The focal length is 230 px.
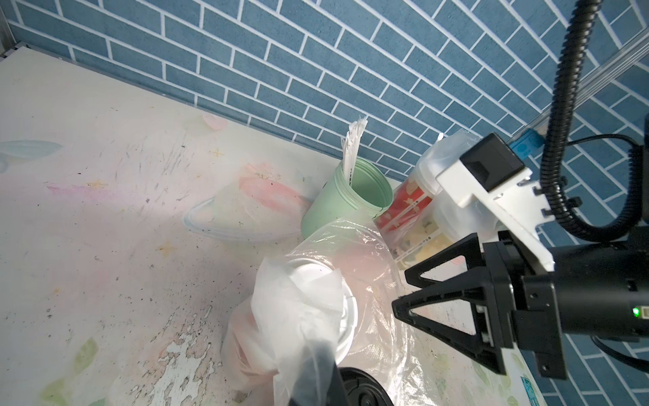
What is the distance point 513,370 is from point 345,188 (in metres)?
0.61

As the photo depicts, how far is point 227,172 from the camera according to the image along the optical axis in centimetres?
44.9

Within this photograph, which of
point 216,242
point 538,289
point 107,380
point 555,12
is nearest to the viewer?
point 538,289

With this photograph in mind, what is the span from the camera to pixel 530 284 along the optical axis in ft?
0.45

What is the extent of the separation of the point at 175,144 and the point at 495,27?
0.67m

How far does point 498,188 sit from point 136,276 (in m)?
0.39

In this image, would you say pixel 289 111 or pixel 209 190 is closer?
pixel 209 190

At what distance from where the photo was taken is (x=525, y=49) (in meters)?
0.51

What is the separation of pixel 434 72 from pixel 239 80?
1.459 feet

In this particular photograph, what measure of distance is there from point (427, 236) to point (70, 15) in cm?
68.3

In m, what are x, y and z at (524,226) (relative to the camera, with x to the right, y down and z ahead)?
(0.134, 0.005, 0.146)

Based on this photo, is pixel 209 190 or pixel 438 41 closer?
pixel 209 190

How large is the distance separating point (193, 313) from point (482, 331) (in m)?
0.32

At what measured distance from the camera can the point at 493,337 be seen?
0.445ft

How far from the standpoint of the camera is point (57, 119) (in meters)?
0.35

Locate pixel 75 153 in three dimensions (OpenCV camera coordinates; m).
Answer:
(-0.358, -0.090, 0.337)

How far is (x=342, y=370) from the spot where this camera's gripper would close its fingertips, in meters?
0.07

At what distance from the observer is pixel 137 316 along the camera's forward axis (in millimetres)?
276

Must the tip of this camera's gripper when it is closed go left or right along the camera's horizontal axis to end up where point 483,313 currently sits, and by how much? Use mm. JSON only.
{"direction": "right", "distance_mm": 112}

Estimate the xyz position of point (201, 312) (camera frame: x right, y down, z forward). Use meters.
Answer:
(-0.157, 0.120, 0.309)

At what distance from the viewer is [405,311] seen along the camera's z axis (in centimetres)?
18.9

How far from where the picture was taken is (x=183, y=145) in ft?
1.42

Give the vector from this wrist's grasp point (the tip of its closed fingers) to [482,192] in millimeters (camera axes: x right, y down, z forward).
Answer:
(106, -66, 50)

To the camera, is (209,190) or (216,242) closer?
(216,242)

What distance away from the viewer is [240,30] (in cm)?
42.0

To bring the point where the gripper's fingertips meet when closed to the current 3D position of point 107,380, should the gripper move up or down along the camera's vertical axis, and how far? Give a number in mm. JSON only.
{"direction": "down", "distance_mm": 109}

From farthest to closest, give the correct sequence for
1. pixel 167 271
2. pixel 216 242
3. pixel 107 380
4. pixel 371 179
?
1. pixel 371 179
2. pixel 216 242
3. pixel 167 271
4. pixel 107 380
